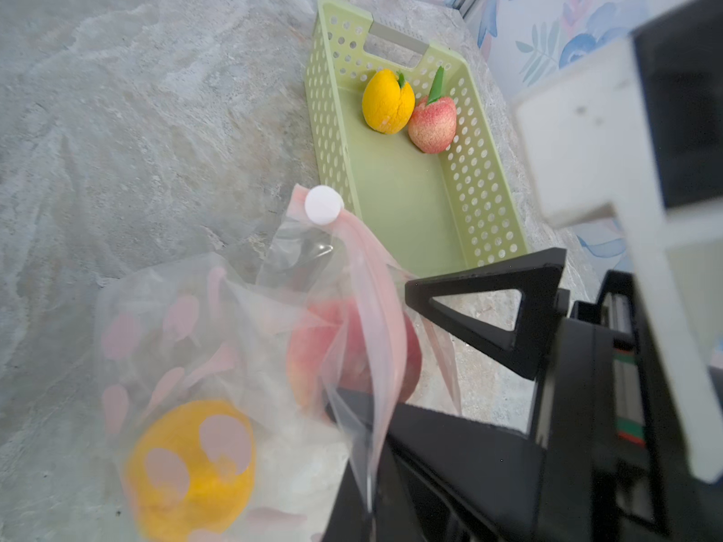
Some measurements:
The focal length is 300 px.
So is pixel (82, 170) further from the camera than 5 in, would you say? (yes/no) yes
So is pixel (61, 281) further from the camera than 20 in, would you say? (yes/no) no
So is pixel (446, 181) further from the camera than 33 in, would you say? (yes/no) no
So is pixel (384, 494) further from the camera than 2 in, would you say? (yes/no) yes
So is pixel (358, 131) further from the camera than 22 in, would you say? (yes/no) no
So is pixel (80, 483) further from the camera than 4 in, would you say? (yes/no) yes
